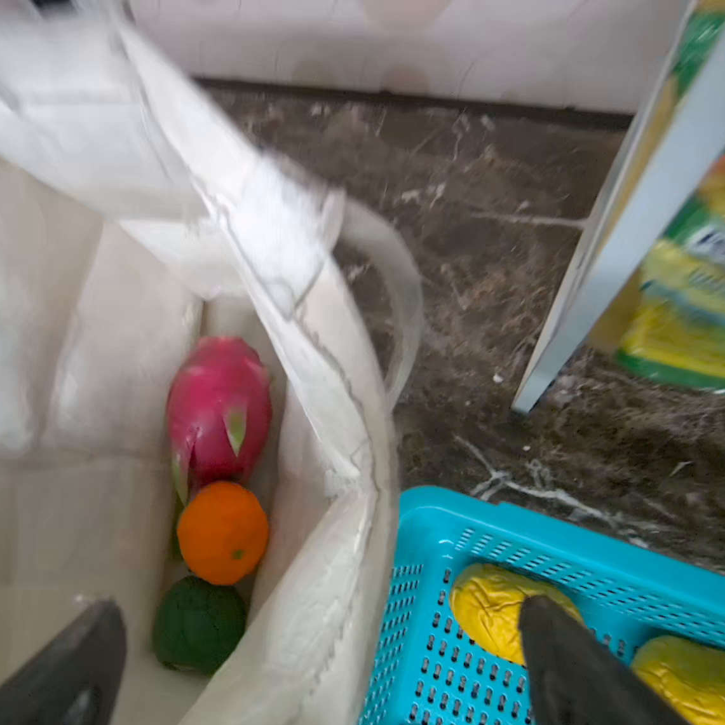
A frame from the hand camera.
What does the pink dragon fruit seen at column 218, row 403 measure across? 7.9 cm
Between the wrinkled yellow fruit seen at column 490, row 591 and the pink dragon fruit seen at column 218, row 403, what's the distance? 22.2 cm
As seen in the photo, which lies farther from the camera: the wrinkled yellow fruit seen at column 490, row 591 or the pink dragon fruit seen at column 218, row 403? The pink dragon fruit
